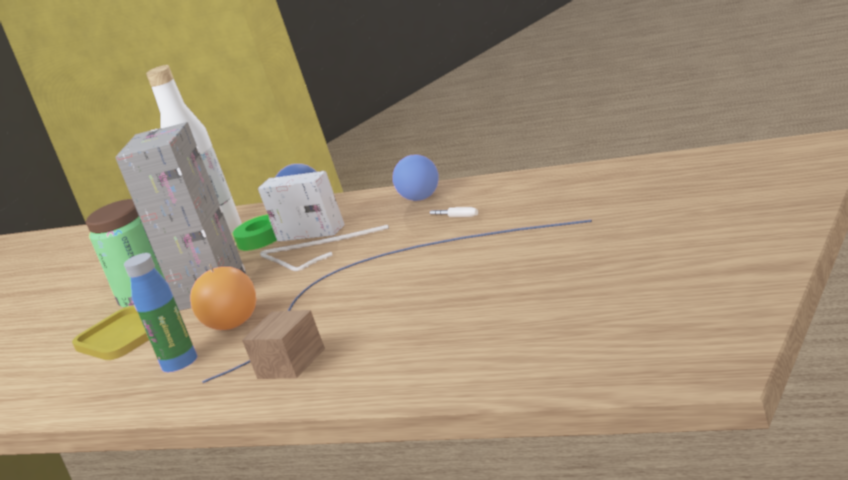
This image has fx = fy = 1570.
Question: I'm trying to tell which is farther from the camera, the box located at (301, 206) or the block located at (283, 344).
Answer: The box.

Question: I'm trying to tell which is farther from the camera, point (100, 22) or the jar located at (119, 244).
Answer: Point (100, 22).

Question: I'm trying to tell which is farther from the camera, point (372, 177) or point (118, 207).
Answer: Point (372, 177).

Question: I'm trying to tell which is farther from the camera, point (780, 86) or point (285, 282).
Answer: Point (780, 86).

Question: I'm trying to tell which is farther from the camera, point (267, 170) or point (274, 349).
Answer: Point (267, 170).

